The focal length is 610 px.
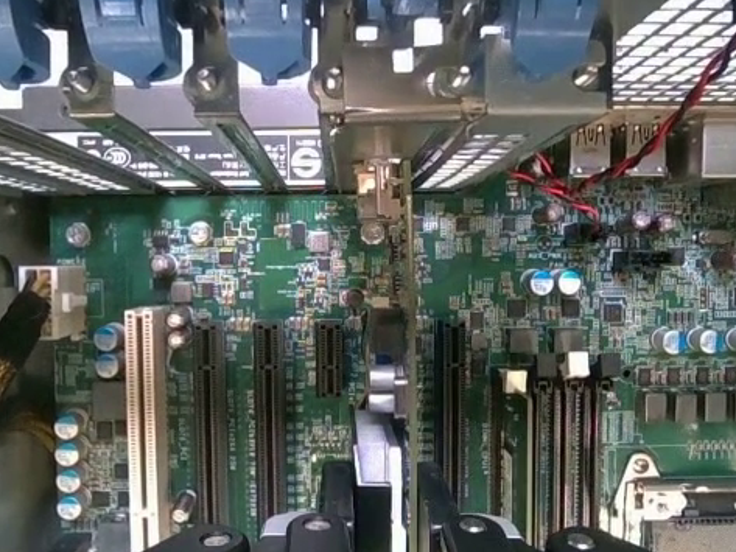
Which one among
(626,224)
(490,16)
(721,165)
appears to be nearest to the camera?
(490,16)

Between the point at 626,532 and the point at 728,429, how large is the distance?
5.1 cm

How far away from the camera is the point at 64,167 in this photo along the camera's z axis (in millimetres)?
148

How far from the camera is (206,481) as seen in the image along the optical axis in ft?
0.67

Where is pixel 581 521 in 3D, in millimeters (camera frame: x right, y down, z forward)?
(74, 86, 214)

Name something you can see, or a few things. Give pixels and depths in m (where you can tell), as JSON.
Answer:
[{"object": "thin dark-green gpu card", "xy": [378, 380]}, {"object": "green motherboard", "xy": [710, 300], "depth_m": 0.217}]

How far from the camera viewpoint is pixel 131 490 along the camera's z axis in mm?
195

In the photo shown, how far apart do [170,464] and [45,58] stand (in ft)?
0.50

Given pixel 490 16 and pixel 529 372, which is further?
pixel 529 372

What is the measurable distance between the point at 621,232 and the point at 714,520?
106 mm

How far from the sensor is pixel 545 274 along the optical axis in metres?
0.21

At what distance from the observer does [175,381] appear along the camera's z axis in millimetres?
206

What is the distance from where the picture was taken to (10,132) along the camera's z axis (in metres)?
0.11

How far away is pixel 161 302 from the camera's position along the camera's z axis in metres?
0.21

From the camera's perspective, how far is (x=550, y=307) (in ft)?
0.70

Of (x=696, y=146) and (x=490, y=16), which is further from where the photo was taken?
(x=696, y=146)

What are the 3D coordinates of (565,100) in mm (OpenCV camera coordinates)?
(32, -28, 101)

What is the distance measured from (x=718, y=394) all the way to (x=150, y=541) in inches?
7.76
